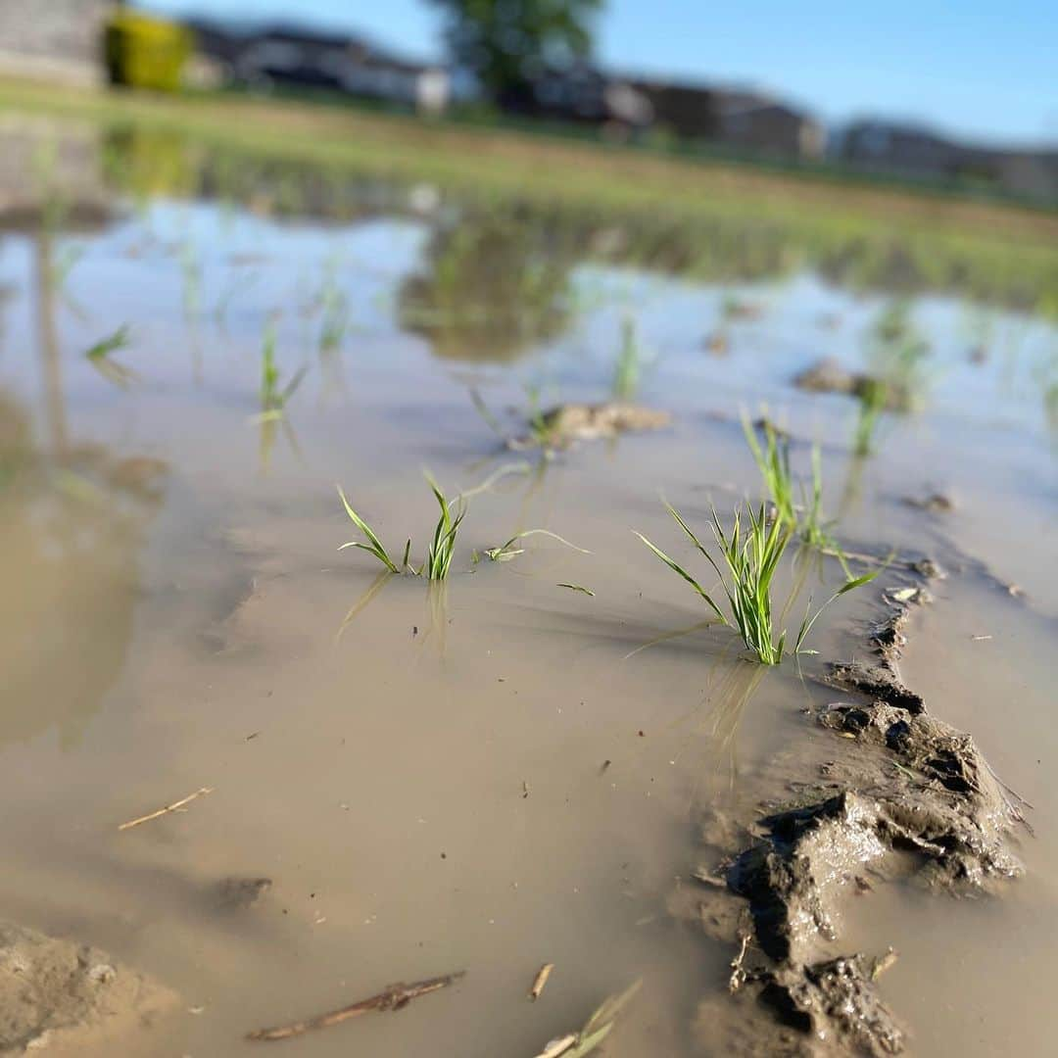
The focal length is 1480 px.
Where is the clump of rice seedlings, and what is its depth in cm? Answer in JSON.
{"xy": [750, 580], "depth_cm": 87.1}
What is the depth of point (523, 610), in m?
0.91
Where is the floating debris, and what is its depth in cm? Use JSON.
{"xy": [359, 1008], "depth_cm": 68.1}
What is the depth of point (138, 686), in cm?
83.2
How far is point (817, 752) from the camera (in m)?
0.81
